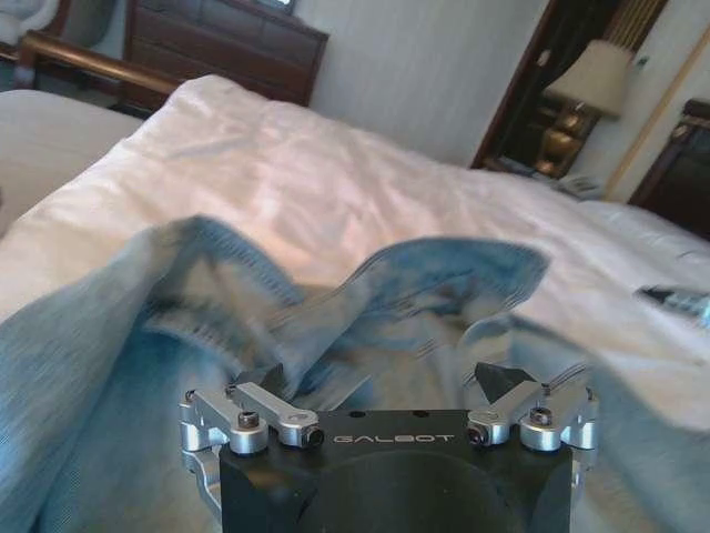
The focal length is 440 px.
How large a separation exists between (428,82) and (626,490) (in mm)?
3563

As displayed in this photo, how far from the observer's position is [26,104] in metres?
1.18

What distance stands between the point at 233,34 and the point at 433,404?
2864 millimetres

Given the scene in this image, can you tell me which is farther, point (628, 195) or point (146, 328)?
point (628, 195)

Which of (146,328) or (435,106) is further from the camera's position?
(435,106)

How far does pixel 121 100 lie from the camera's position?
2785 millimetres

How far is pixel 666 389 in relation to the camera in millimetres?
629

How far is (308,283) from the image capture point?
0.52m

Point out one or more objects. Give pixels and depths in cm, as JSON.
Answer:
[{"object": "rumpled collar", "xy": [366, 293], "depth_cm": 47.7}]

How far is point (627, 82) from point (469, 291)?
259.9 cm

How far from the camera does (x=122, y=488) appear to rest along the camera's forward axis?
223 mm

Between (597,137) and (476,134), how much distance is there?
1321mm

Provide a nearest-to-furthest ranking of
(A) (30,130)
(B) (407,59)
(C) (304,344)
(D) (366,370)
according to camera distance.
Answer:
(C) (304,344) < (D) (366,370) < (A) (30,130) < (B) (407,59)

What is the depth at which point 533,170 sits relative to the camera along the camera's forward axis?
2558 millimetres

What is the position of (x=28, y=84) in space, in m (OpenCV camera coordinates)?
(-1.001, -0.569, 1.326)

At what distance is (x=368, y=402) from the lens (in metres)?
0.39

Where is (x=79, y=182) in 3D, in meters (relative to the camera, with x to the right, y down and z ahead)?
(-0.337, -0.108, 0.529)

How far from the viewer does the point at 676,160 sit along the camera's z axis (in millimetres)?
2038
